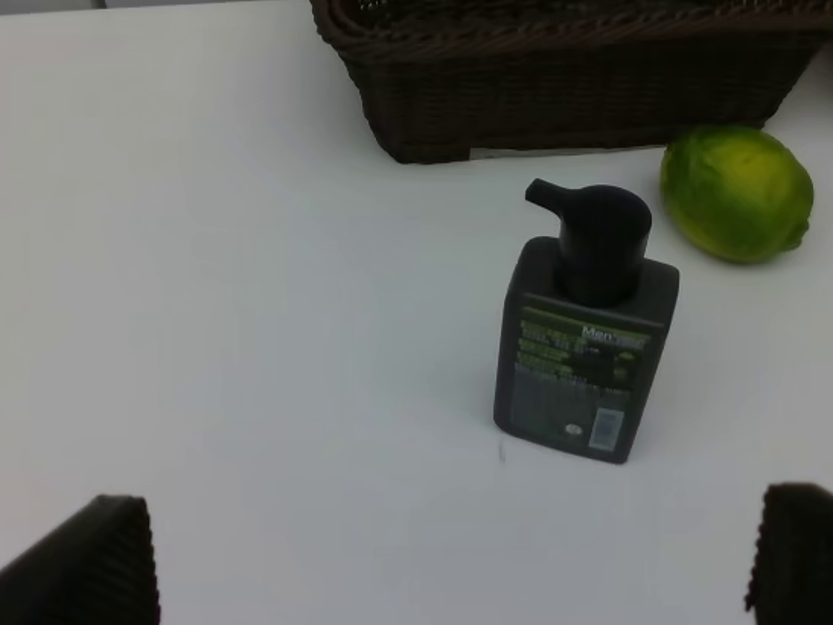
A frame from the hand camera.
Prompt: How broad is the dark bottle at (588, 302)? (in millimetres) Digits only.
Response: 61

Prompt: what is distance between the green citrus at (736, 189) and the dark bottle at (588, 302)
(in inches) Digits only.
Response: 6.2

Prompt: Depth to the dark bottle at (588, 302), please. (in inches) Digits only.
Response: 13.6

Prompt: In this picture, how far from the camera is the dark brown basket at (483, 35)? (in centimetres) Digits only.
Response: 45.7

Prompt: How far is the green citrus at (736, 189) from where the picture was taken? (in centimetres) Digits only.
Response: 46.1

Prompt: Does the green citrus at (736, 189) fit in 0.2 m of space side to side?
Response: Yes.

